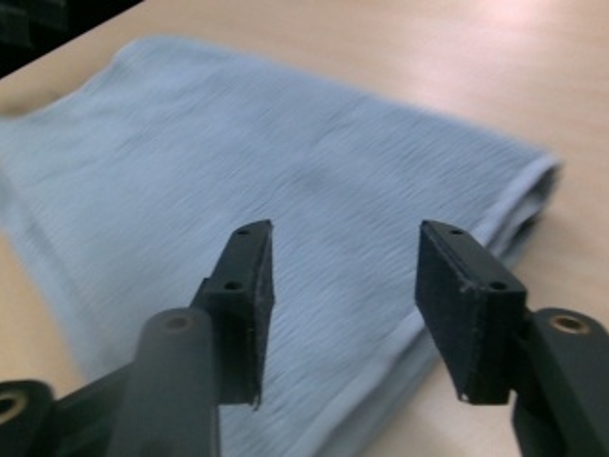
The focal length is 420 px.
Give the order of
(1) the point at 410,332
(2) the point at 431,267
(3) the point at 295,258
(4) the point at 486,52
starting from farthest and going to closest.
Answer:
(4) the point at 486,52
(3) the point at 295,258
(1) the point at 410,332
(2) the point at 431,267

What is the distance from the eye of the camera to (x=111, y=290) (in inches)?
8.90

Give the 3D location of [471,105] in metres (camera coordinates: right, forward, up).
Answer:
(0.105, 0.258, 0.077)

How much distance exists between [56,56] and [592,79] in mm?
562

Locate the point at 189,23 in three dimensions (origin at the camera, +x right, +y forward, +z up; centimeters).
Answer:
(-13.0, 46.9, 23.3)

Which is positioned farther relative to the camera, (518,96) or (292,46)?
(292,46)

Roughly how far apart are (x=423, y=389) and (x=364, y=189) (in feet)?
0.368

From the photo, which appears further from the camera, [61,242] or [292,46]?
[292,46]

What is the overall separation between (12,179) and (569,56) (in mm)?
406

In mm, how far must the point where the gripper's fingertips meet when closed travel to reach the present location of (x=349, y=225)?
106

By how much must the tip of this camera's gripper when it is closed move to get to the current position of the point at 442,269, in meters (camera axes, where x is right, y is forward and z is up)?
(0.018, -0.029, -0.002)

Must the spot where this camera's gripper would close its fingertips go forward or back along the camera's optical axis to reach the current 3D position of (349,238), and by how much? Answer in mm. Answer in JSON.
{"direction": "forward", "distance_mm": 99}

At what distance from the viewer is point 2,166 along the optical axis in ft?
1.080

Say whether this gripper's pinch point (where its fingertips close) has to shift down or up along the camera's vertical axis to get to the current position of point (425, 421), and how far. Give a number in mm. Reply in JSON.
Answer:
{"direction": "down", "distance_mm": 64}

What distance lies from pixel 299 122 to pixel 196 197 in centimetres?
8.5

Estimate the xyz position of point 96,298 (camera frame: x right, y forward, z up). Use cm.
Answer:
(-11.3, 22.5, -3.8)

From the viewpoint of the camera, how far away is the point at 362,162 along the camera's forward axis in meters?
0.245

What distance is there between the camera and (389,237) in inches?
8.10

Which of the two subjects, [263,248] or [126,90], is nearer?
[263,248]

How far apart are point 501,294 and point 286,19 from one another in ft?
1.349

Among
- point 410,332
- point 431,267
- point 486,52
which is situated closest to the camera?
point 431,267

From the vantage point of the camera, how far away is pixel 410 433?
147 mm

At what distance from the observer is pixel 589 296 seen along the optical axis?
16.4 centimetres

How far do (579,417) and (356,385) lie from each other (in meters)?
0.114

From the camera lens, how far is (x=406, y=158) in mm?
236

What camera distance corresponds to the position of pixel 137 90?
0.351 m

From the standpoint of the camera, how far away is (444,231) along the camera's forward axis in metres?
0.090
